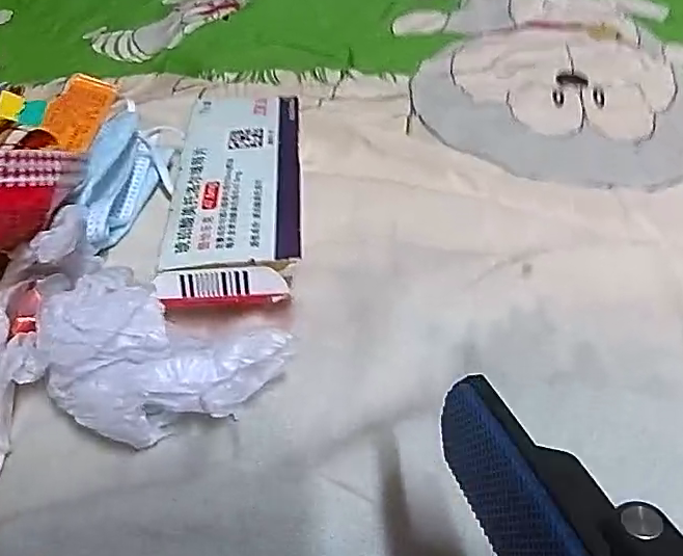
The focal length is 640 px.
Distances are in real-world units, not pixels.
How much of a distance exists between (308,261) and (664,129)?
0.194 m

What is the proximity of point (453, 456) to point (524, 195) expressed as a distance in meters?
0.149

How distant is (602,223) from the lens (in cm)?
22.5

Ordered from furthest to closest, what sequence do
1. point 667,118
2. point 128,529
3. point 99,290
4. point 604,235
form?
point 667,118, point 604,235, point 99,290, point 128,529

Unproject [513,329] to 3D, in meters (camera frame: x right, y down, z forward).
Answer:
(0.052, 0.016, 0.187)

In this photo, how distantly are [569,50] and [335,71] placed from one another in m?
0.144

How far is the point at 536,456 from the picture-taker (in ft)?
0.300

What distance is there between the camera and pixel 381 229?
0.739 ft

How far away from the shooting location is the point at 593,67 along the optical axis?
1.085ft

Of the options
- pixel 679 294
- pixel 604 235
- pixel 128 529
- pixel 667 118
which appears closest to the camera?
pixel 128 529

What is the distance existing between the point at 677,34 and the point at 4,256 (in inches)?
16.53

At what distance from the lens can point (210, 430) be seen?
0.163 meters

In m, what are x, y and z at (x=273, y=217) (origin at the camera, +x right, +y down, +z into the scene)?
(-0.021, -0.019, 0.201)

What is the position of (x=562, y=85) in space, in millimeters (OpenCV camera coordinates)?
(120, -96, 313)

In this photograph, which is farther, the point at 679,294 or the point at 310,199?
the point at 310,199

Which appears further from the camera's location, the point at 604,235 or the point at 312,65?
the point at 312,65

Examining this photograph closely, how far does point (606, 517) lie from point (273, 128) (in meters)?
0.194

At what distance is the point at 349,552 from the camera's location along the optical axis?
0.137 m

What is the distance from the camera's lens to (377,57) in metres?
0.347

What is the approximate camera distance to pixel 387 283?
204 millimetres

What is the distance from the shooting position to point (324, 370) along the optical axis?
178mm

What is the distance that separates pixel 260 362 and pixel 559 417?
82 millimetres
